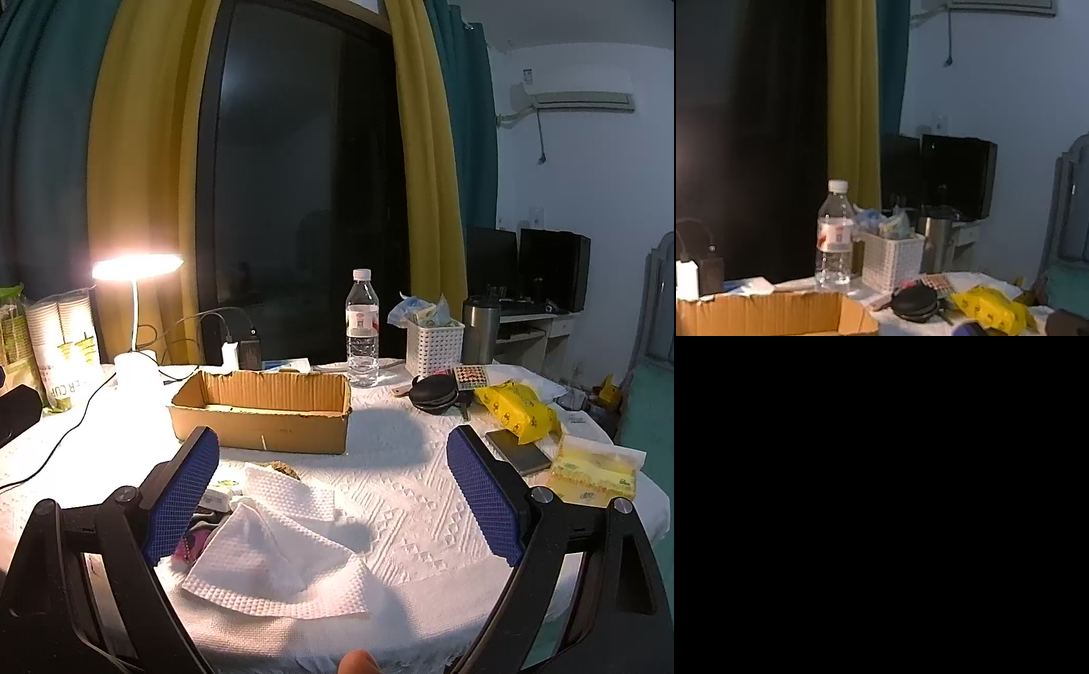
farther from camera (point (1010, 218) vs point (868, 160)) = point (1010, 218)
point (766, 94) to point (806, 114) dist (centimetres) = 18
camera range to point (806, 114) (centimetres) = 130
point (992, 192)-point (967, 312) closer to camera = point (967, 312)
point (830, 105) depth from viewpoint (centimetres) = 124
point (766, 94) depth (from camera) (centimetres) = 118
